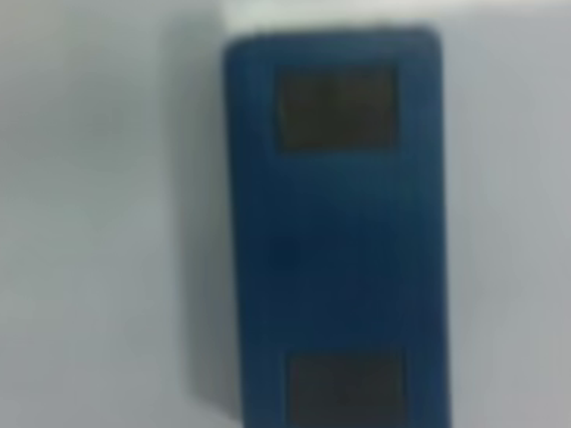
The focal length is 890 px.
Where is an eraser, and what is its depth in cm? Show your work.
Position in the image: (337, 240)
Edges: (234, 246), (445, 240)
Apparent size = √((445 - 234)² + (246 - 240)²) = 211 px
True size ≈ 4.9 cm
Distance = focal length · true size / apparent size = 890 · 4.9 / 211 = 20.7 cm
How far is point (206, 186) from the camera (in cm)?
22.2
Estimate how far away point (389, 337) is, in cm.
21.0
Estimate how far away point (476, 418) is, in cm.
23.0
